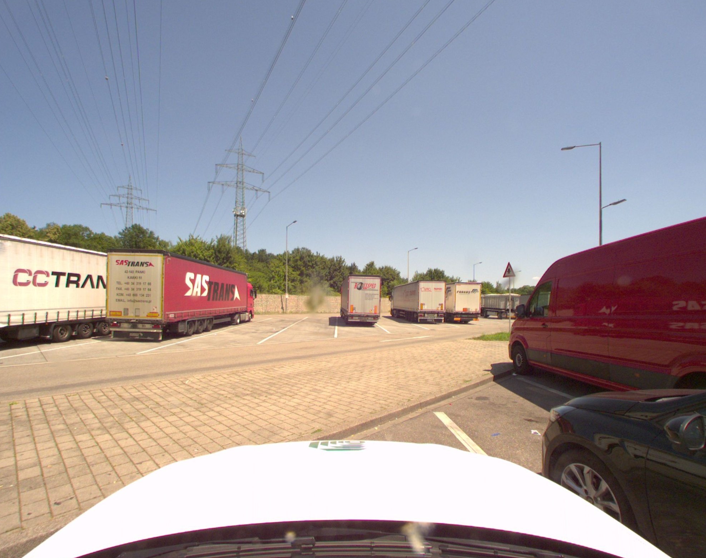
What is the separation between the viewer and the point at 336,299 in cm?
5613

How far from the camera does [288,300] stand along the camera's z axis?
49040mm

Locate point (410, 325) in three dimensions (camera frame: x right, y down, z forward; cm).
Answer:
(482, 398, 2974)

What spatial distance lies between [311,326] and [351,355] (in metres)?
15.7

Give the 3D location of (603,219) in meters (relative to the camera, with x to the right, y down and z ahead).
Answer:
(16.30, -3.73, 24.18)

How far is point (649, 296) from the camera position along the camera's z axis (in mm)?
4689

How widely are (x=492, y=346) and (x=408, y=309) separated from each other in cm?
2411

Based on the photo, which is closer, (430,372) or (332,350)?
(430,372)

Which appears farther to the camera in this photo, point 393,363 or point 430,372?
point 393,363

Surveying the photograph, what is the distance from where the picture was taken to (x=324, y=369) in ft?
25.4

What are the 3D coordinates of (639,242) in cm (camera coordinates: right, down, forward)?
(389, -48, 503)

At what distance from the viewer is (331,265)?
60152 millimetres

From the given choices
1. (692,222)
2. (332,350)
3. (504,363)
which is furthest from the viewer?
(332,350)

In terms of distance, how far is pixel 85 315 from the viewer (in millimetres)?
15038

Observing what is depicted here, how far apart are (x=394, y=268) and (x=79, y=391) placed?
70878 millimetres

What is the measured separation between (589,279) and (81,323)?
18.8 m

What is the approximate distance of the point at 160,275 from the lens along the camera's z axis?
14.3 m

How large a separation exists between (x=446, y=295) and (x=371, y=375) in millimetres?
26158

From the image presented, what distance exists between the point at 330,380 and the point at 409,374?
5.84 feet

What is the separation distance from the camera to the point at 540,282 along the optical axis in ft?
24.9

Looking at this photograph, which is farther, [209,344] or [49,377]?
[209,344]

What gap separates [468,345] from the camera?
1296 cm

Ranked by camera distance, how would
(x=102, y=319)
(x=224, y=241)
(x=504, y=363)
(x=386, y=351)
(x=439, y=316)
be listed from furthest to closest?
(x=224, y=241) → (x=439, y=316) → (x=102, y=319) → (x=386, y=351) → (x=504, y=363)
